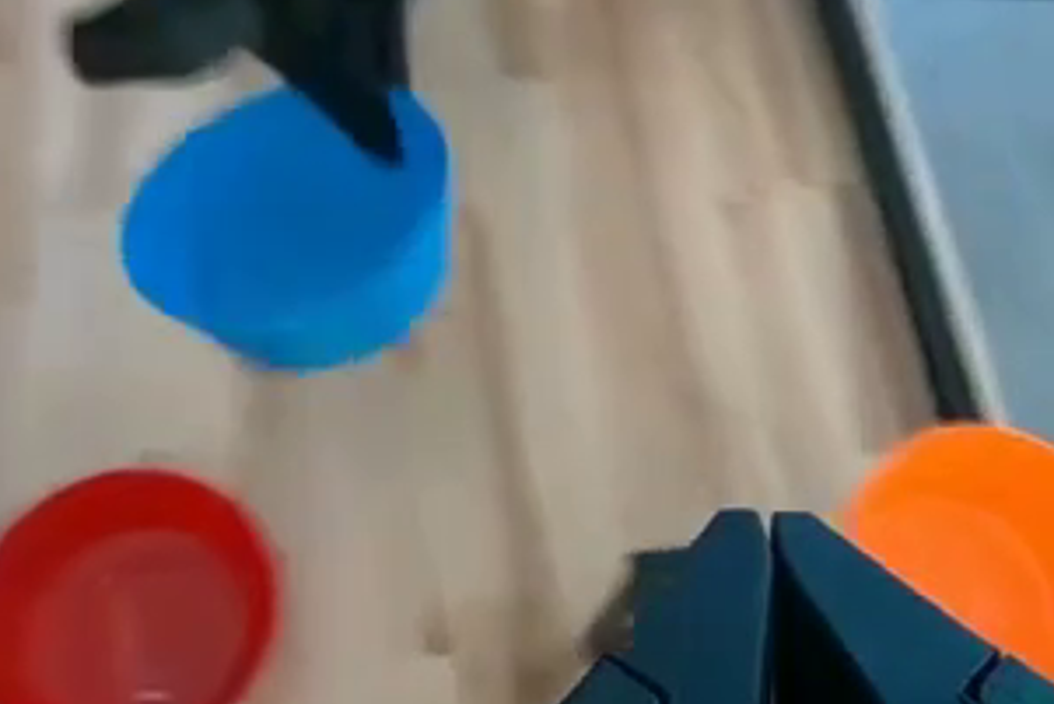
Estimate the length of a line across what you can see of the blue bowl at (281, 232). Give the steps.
True size ~ 11.4 cm
Opposite edges: (124, 225), (446, 233)
Apparent size = sqrt((446 - 124)**2 + (233 - 225)**2) = 322 px
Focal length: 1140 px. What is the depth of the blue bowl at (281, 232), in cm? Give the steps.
Depth = focal length * true size / apparent size = 1140 * 11.4 / 322 = 40.4 cm
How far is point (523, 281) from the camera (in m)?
0.600
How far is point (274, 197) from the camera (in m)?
0.438
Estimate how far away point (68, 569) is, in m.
0.482
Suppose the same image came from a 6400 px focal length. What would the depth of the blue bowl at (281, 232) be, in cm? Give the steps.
Depth = focal length * true size / apparent size = 6400 * 11.4 / 322 = 226.6 cm
